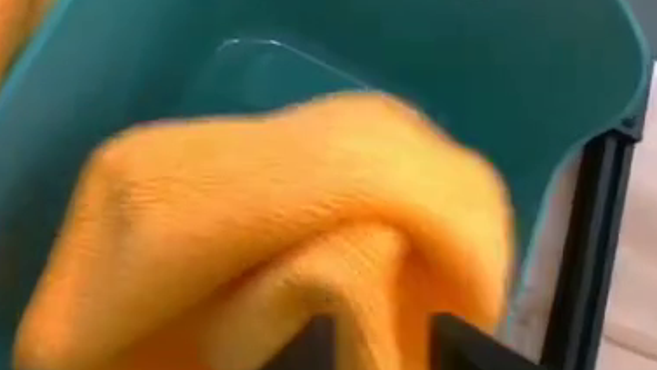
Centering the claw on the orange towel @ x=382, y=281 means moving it 0.0 centimeters to the left and 0.4 centimeters up.
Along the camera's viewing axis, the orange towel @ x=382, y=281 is 12.3 centimeters out.
